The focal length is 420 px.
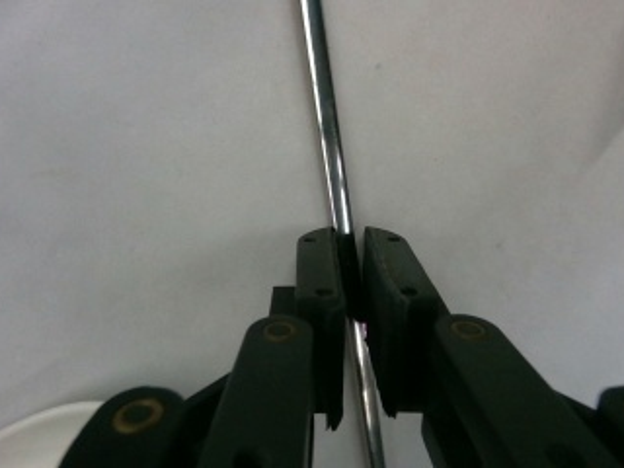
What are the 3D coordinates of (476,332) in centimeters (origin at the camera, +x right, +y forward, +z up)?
(2.6, 6.7, -1.6)

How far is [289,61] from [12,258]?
0.084m

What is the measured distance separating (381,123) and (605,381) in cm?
9.5

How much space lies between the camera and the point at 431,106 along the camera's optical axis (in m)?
0.108

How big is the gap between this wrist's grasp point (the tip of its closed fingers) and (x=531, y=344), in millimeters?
54

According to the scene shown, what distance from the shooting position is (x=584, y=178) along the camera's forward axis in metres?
0.112

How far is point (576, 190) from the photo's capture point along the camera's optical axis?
0.112 metres

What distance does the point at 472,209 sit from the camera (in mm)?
110

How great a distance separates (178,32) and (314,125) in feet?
0.131

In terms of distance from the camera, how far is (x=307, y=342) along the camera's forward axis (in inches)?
2.54

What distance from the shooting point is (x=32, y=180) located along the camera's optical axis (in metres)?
0.102

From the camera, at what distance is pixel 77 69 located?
0.331 ft

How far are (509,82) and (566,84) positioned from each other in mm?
16

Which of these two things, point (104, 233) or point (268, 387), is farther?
point (104, 233)

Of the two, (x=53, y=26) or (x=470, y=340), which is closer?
(x=470, y=340)

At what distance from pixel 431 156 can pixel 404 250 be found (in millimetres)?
35

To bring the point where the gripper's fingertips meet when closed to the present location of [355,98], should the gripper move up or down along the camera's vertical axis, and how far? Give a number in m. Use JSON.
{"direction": "up", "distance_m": 0.041}

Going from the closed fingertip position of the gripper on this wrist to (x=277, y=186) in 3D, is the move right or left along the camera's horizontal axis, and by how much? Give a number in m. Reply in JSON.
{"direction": "left", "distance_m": 0.019}

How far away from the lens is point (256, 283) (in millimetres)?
108

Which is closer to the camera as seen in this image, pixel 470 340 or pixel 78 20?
pixel 470 340

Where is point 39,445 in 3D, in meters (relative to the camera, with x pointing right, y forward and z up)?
(-0.069, 0.106, -0.054)

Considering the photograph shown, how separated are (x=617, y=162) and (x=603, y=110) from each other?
0.015m

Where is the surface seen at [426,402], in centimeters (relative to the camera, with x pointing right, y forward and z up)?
(2.0, 7.5, -3.0)

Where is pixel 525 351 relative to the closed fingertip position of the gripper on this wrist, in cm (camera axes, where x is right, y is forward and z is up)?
(4.8, 0.2, -2.6)

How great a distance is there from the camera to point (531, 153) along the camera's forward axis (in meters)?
0.111
